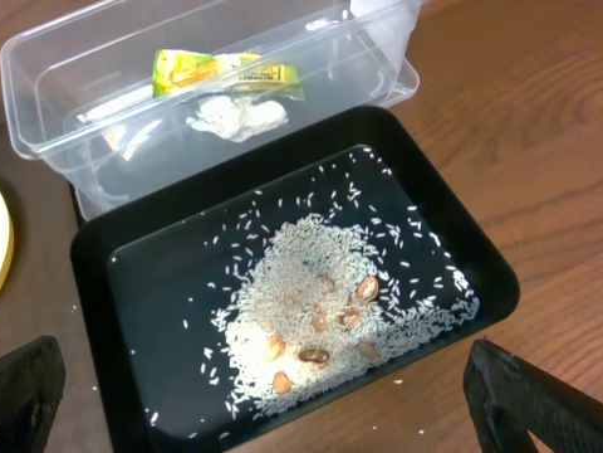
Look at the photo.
**Tell me the sideways offset of the black tray near (150,259) relative to the end effector. Give it in inches. Number only. Count right as positive.**
-3.5

**Forward distance along the gripper's pointing direction, fingertips to the black tray near (150,259)? Give it in inches. Number only.**
8.5

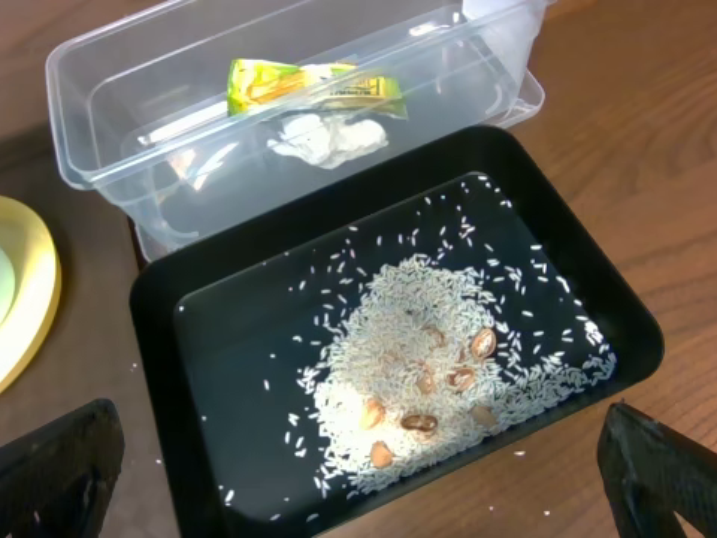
**Tell me the sideways offset of the black tray near (230,277) relative to the end effector. Give it in inches. Number only. Count right as positive.**
-3.4

**Forward distance along the gripper's pointing direction, fingertips to the black tray near (230,277)? Give it in inches. Number only.**
9.1

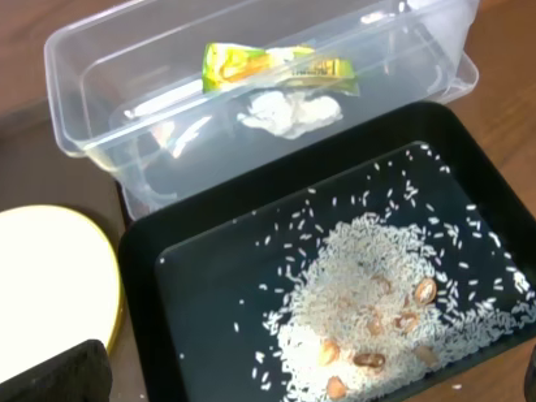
**Tell me the sideways offset of the black tray near (195,264) relative to the end effector. Give it in inches. Number only. Use signs: + is right.**
-3.6

**Forward distance along the gripper's pointing direction, fingertips to the black tray near (195,264)? Give it in inches. Number only.**
8.4

